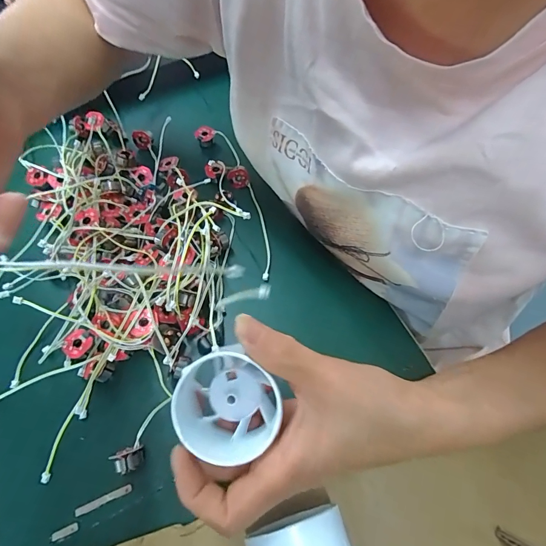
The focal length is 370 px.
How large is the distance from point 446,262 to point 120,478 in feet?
0.766

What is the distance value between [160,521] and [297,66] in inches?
10.55

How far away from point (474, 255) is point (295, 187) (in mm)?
115

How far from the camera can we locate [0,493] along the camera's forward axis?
22.6 centimetres

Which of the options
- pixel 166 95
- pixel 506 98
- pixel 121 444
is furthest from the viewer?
pixel 166 95

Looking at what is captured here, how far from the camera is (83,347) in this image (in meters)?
0.261

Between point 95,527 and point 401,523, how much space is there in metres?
0.177

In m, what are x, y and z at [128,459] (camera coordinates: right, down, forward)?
(-0.087, 0.111, 0.221)

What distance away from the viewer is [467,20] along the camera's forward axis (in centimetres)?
13.7

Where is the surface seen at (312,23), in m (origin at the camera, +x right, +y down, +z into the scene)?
(0.019, -0.120, 0.178)

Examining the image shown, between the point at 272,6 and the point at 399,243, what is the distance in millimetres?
145

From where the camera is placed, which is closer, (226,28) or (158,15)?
(226,28)

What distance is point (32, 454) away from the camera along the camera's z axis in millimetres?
236

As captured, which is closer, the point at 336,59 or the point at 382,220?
the point at 336,59

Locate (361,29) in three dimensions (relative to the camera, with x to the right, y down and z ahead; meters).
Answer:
(0.039, -0.107, 0.163)

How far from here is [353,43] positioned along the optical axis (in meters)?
0.170

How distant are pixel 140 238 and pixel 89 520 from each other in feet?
0.615

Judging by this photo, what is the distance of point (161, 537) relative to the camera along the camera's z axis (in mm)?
207

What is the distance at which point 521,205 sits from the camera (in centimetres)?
15.1

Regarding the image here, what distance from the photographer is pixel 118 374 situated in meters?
0.256

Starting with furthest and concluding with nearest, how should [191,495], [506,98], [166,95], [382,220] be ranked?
1. [166,95]
2. [382,220]
3. [191,495]
4. [506,98]

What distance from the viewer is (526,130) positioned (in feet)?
0.435

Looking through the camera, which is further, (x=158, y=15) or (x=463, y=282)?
(x=158, y=15)
